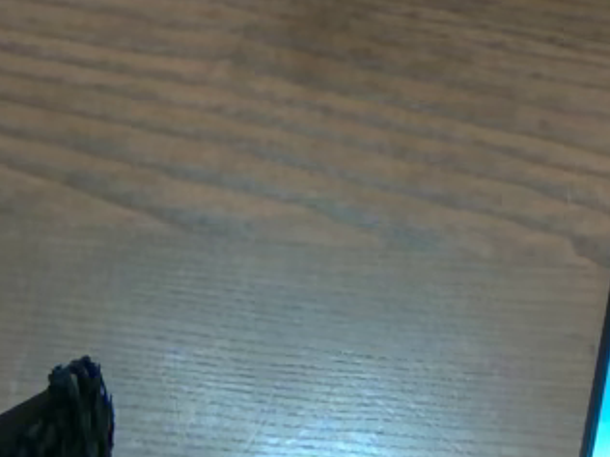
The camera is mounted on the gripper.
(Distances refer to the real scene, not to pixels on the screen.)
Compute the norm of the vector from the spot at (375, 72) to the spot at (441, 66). 2.7 centimeters.
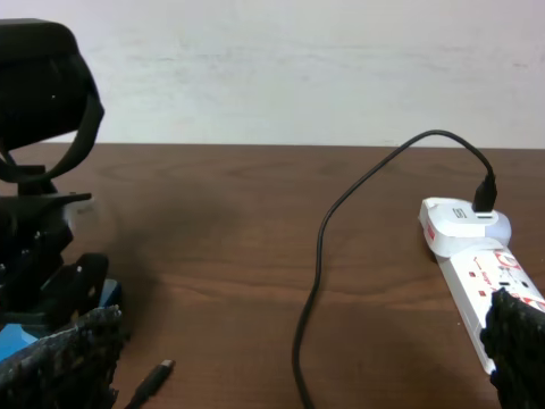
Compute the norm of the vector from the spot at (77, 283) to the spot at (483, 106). 56.7 centimeters.
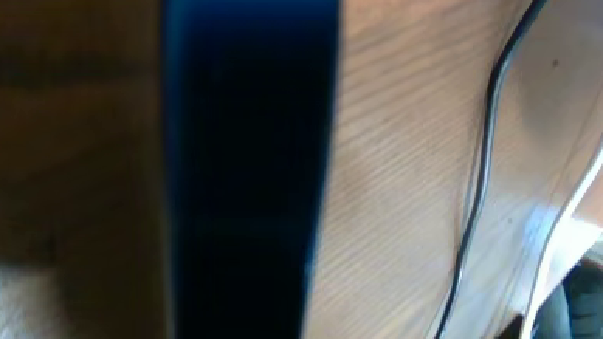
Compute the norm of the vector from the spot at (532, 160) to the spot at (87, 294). 30.2 centimeters.
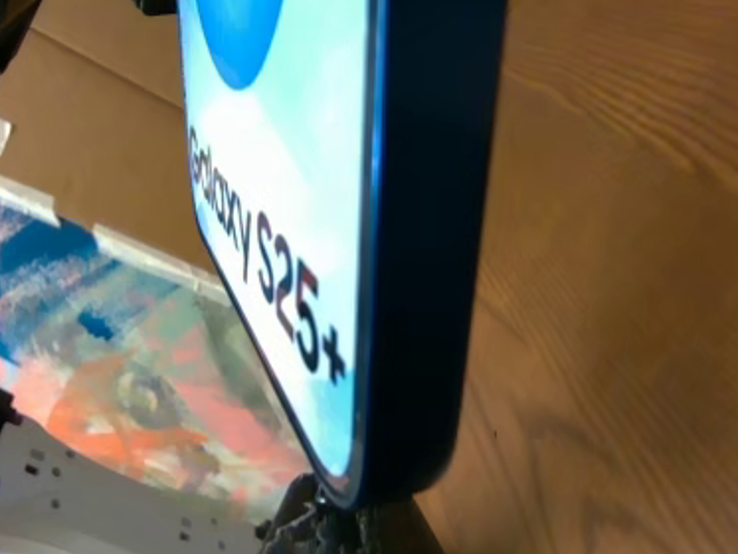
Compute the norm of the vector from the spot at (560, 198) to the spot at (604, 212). 6.0 centimeters.
